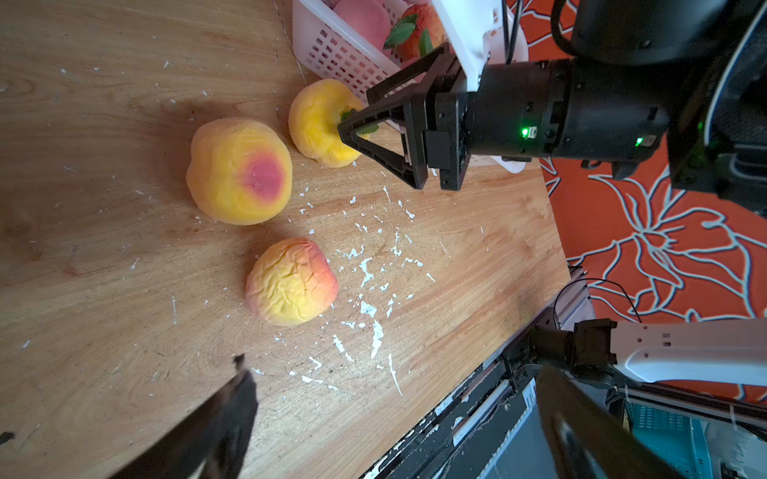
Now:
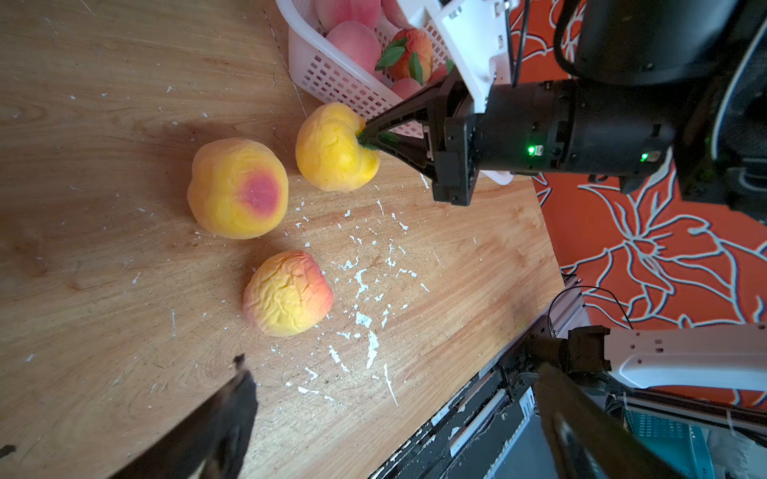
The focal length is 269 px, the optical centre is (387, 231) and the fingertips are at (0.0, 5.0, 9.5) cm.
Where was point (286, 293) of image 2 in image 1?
[290, 282]
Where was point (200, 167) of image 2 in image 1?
[199, 148]
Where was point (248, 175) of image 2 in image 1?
[250, 158]
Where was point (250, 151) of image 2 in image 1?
[252, 131]
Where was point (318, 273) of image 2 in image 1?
[323, 262]
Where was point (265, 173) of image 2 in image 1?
[268, 155]
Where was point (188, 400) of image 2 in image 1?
[190, 389]
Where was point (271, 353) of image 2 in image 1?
[275, 341]
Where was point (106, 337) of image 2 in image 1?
[105, 324]
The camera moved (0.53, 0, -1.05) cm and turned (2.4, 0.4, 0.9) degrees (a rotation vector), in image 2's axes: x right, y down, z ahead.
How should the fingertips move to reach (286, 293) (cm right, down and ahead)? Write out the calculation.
Match in image 1: (290, 282)
Lens distortion: small
Without the rotation = (290, 282) rotated by (-2.4, -0.4, -0.9) degrees = (288, 295)
Disparity in x = 288 − 286 = 2 px, too small to triangulate
Estimated depth ≈ 21.4 cm
Right of the camera ≈ -8.1 cm
Down from the camera ≈ 4.6 cm
Offset = (right, down, depth) − fingertips = (-8.1, 4.6, 21.4) − (0.0, 5.0, 9.5) = (-8.1, -0.4, 11.9) cm
Between the fingers? no
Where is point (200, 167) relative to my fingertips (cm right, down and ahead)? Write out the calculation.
Match in image 1: (199, 148)
Lens distortion: small
Without the rotation = (199, 148) rotated by (-2.4, -0.4, -0.9) degrees = (197, 163)
Disparity in y = 163 − 167 = -4 px, too small to triangulate
Estimated depth ≈ 20.0 cm
Right of the camera ≈ -14.0 cm
Down from the camera ≈ -4.5 cm
Offset = (right, down, depth) − fingertips = (-14.0, -4.5, 20.0) − (0.0, 5.0, 9.5) = (-14.0, -9.5, 10.5) cm
Between the fingers? no
